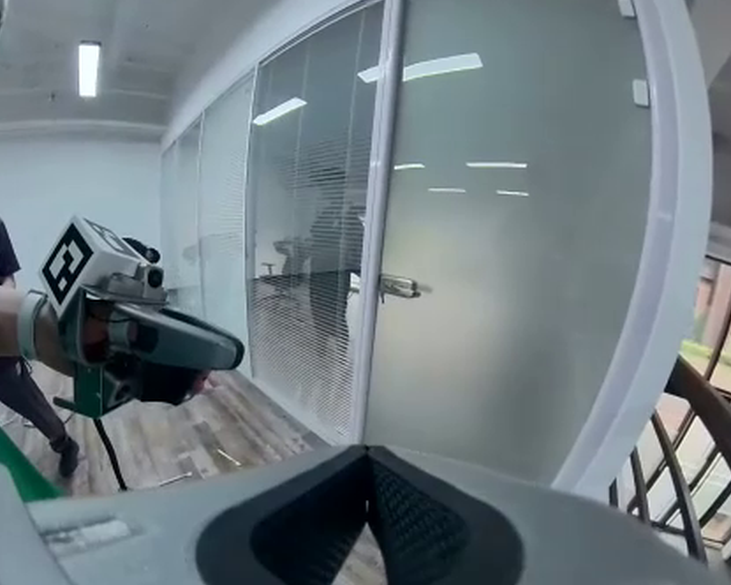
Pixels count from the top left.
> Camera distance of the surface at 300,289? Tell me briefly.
Around 1.44 m.
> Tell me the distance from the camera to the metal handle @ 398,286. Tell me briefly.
I'd say 1.07 m.
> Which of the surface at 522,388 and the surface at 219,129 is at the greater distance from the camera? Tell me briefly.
My answer is the surface at 219,129.
